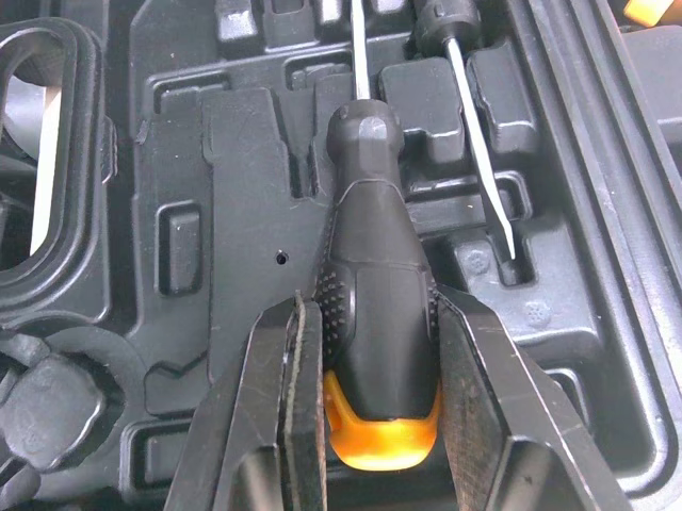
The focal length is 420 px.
1. How far does pixel column 334, row 50 sit from pixel column 416, row 328?
A. 108 mm
B. 227 mm
A. 108 mm
2. Depth-wise, which is further back, pixel column 586, row 293 or pixel column 515, row 465?
A. pixel column 586, row 293
B. pixel column 515, row 465
A. pixel column 586, row 293
3. What is the Euclidean distance between pixel column 143, row 433 and pixel column 222, row 136?
A. 89 mm
B. 126 mm
A. 89 mm
4. Depth of pixel column 334, row 50 from the viewer?
A. 145 mm
B. 247 mm
A. 145 mm
5. Compute the depth of pixel column 222, row 136 in camera coordinates.
A. 129 mm
B. 469 mm
C. 199 mm
D. 305 mm
A. 129 mm
